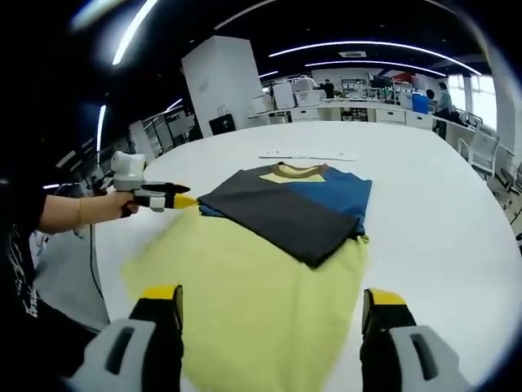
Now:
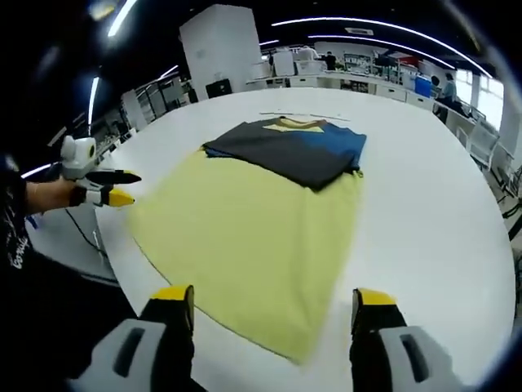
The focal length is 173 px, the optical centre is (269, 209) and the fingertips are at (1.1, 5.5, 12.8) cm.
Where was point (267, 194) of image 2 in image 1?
[259, 272]
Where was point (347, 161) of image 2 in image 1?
[351, 224]
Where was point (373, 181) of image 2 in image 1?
[380, 244]
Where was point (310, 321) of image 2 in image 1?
out of view
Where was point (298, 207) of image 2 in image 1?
[292, 291]
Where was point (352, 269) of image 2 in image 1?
[348, 358]
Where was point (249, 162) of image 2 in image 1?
[243, 226]
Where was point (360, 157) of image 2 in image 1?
[366, 214]
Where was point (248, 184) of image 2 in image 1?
[240, 256]
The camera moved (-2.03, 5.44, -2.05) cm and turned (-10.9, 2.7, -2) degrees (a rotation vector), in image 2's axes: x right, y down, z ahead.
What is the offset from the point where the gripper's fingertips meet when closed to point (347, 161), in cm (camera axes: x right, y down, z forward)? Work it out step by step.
Match in image 1: (351, 224)
Lens distortion: too large to triangulate
Estimated depth ≈ 23.2 cm
Right of the camera ≈ 11.8 cm
Down from the camera ≈ -7.2 cm
From the fingertips = (right, down, depth) − fingertips = (11.8, -7.2, 23.2) − (1.1, 5.5, 12.8) = (10.7, -12.7, 10.4) cm
If I closed now, would that point be between the fingertips? no
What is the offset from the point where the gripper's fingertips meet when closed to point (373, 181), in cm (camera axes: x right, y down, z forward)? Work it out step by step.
Match in image 1: (380, 244)
Lens distortion: too large to triangulate
Estimated depth ≈ 20.8 cm
Right of the camera ≈ 14.7 cm
Down from the camera ≈ -3.9 cm
From the fingertips = (right, down, depth) − fingertips = (14.7, -3.9, 20.8) − (1.1, 5.5, 12.8) = (13.6, -9.4, 8.0) cm
If I closed now, would that point be between the fingertips? no
